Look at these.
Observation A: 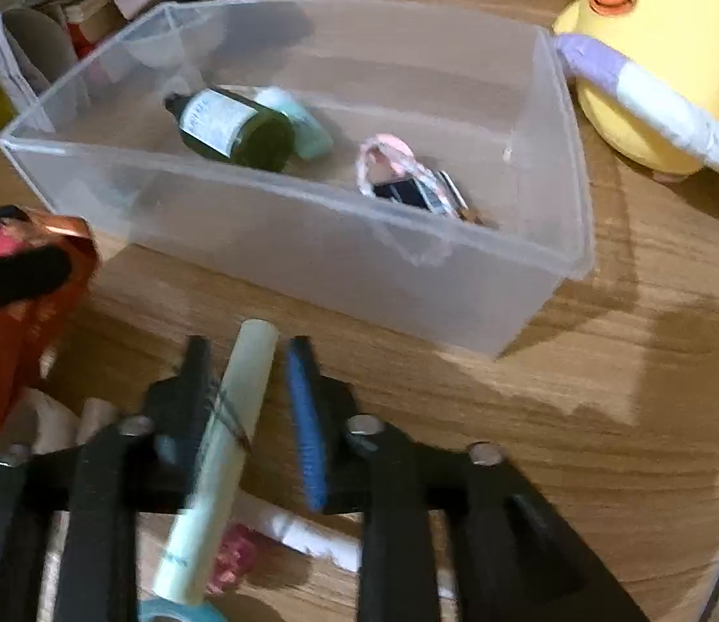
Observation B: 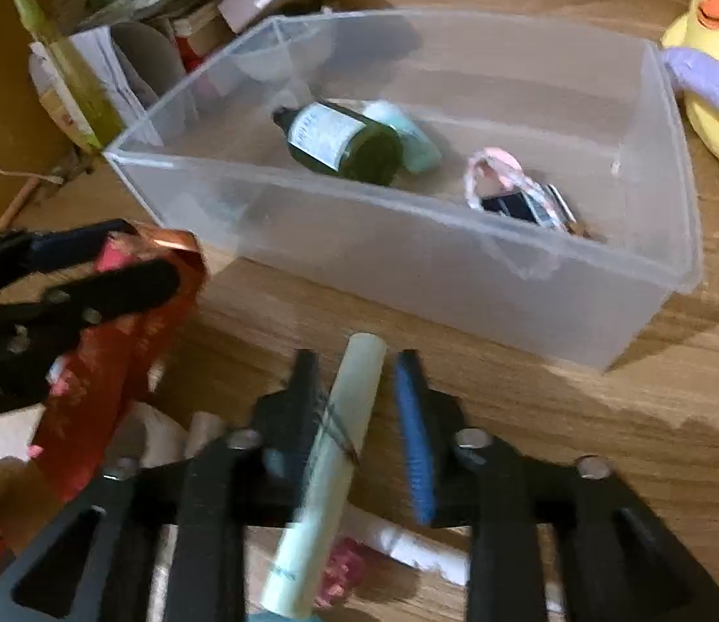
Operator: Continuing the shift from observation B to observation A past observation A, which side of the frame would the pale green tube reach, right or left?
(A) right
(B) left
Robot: B
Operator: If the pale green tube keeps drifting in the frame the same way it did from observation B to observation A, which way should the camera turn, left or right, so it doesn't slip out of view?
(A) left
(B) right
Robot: A
